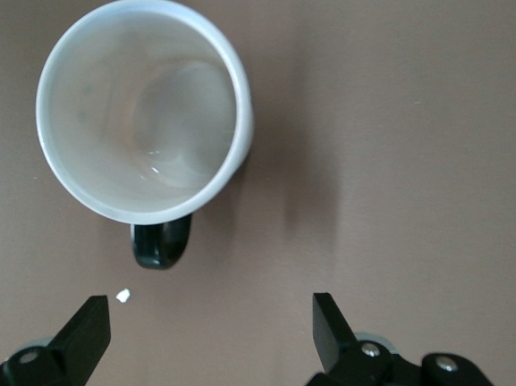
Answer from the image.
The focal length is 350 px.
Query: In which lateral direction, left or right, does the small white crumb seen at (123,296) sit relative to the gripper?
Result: left
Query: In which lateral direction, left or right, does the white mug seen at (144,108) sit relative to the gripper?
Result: left
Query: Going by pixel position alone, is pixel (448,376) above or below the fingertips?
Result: Below
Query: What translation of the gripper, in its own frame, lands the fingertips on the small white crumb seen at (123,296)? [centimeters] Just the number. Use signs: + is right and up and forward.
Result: -6.7, -3.6, 7.6
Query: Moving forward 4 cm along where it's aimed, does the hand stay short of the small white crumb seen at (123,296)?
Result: Yep
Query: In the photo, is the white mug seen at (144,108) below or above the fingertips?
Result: Above
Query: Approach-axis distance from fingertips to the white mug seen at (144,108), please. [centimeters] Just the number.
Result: 8.1
